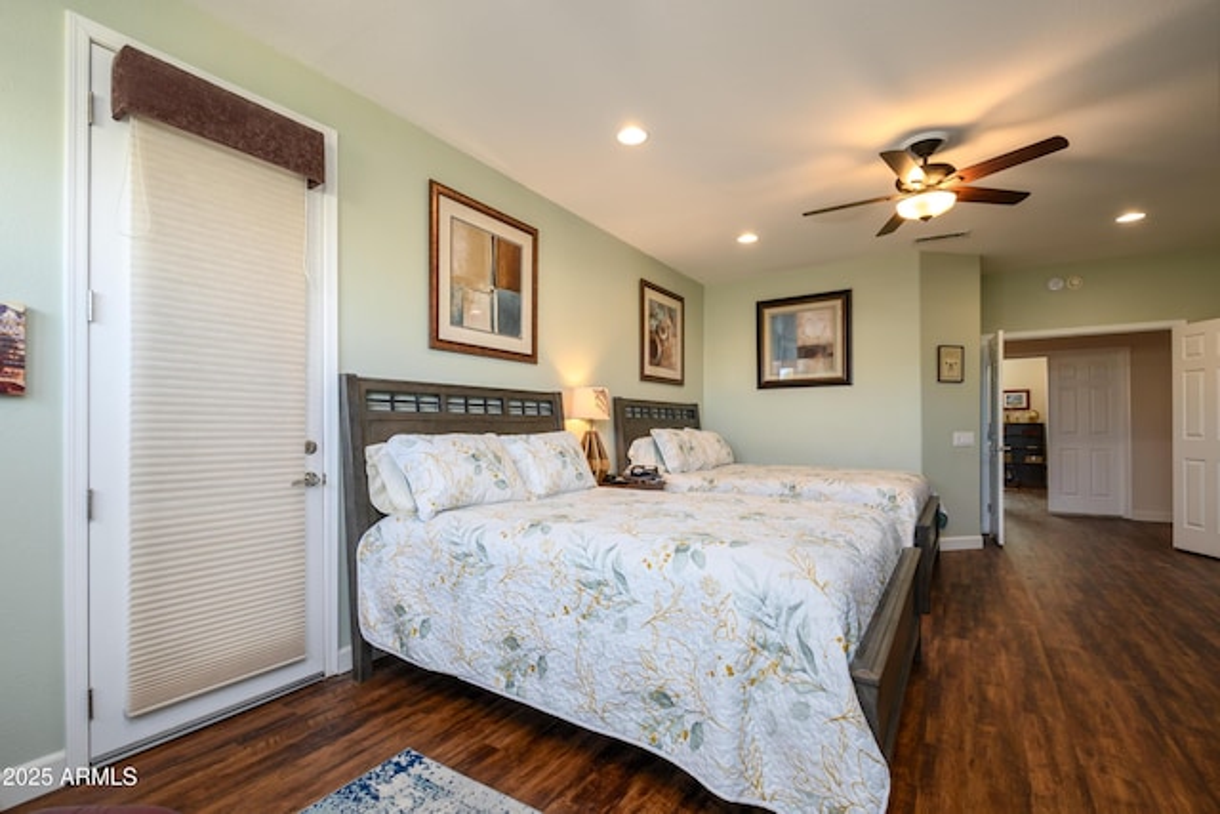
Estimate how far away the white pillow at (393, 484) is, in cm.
247.9
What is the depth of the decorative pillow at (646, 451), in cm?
437.5
